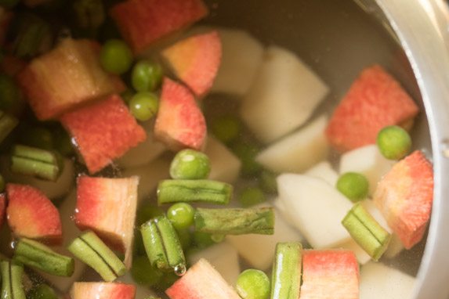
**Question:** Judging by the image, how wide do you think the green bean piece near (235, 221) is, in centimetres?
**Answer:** That'd be about 0.6 centimetres.

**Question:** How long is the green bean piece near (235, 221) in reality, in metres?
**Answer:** It's 0.019 metres long.

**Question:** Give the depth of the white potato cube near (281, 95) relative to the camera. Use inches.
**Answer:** Its depth is about 11.0 inches.

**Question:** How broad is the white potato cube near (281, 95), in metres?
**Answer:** 0.023 metres

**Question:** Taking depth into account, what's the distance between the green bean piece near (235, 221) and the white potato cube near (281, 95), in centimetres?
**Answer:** I get 4.2 centimetres.

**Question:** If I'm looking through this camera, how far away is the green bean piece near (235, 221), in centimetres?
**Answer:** 25.7 centimetres, roughly.

